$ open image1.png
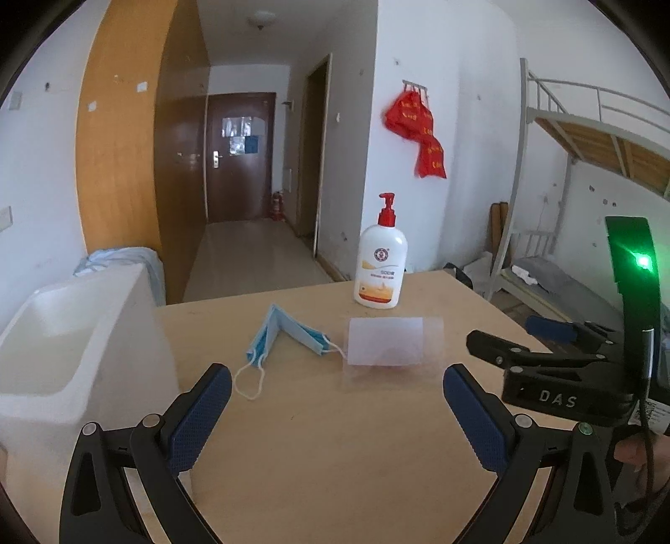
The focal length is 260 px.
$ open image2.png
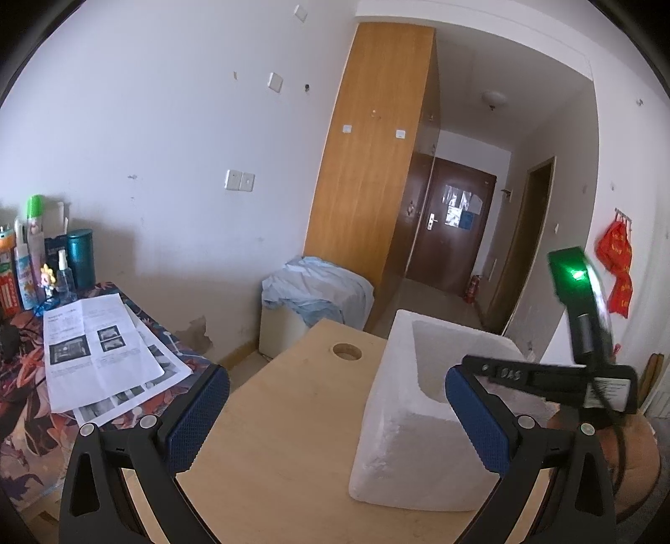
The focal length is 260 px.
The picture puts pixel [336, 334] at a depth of 0.56m.
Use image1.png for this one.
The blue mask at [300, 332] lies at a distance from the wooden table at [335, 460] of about 0.18m.
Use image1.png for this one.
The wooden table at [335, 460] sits 0.21m from the camera.
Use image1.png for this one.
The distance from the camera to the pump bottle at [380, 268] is 0.41m.
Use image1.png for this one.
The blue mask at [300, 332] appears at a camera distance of 0.34m.
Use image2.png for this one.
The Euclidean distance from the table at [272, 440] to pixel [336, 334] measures 0.31m.
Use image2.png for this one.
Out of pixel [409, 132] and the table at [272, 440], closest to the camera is the table at [272, 440].
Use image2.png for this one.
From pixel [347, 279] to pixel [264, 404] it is 1.30m.
